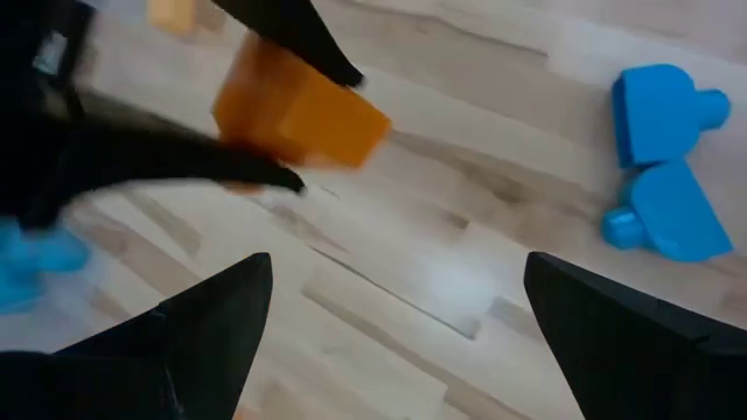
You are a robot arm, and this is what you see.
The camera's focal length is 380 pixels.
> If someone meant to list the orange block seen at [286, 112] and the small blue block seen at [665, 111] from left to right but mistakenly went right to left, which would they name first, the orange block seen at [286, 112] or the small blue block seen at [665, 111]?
The small blue block.
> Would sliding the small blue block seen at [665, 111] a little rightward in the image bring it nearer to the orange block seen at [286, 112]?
No.
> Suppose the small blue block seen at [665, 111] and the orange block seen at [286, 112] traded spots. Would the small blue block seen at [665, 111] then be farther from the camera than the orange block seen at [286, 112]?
No.
